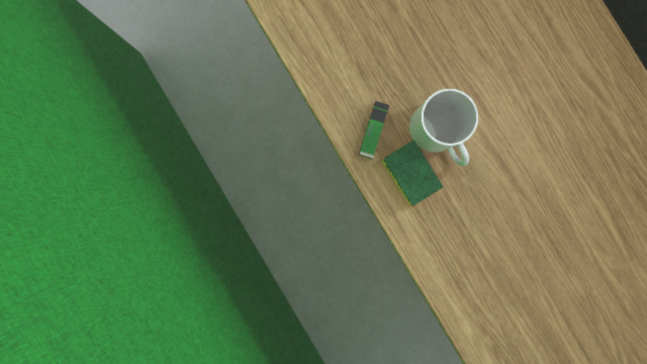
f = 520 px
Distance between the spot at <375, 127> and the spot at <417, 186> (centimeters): 12.2 cm
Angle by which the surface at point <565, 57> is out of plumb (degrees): 90°
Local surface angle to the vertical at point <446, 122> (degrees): 90°
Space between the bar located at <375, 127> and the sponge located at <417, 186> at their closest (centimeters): 1.7 cm
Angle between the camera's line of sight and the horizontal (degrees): 88°
